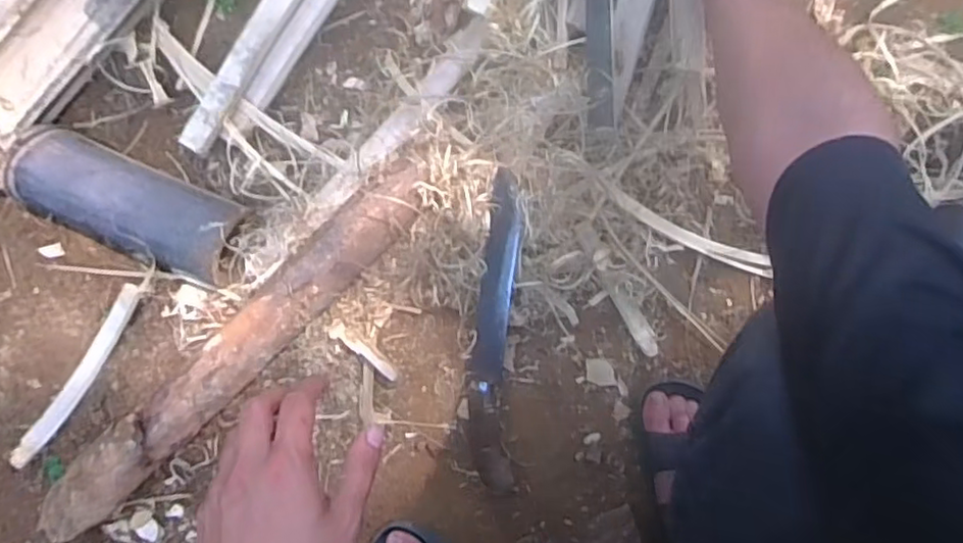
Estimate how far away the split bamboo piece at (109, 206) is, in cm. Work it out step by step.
Edges: (9, 152), (222, 245)
True size ≈ 25.2 cm
Apparent size = √((222 − 9)² + (245 − 152)²) = 232 px
Focal length ≈ 660 px
Depth = focal length × true size ÷ apparent size = 660 × 25.2 ÷ 232 = 71.7 cm
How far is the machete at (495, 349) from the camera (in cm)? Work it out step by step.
Edges: (501, 167), (489, 487)
True size ≈ 35.3 cm
Apparent size = √((501 − 489)² + (487 − 167)²) = 320 px
Depth = focal length × true size ÷ apparent size = 660 × 35.3 ÷ 320 = 72.8 cm
